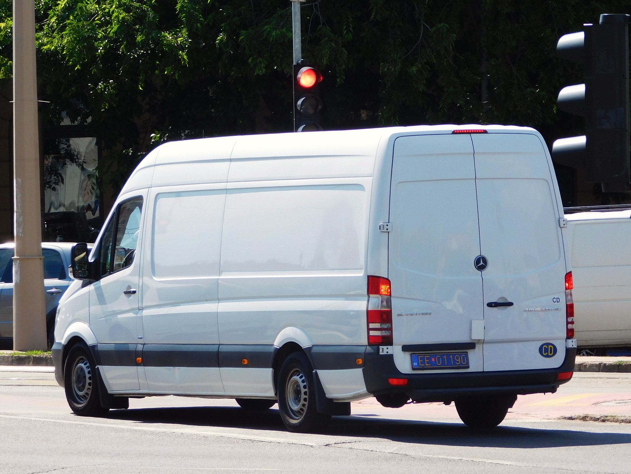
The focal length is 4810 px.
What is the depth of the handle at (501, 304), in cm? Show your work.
Endpoints: (486, 304), (513, 304)
Physical size: about 22.8 cm
Size in pixels = 513 - 486 = 27 px
Depth = focal length * physical size / size in pixels = 4810 * 22.8 / 27 = 4061.8 cm
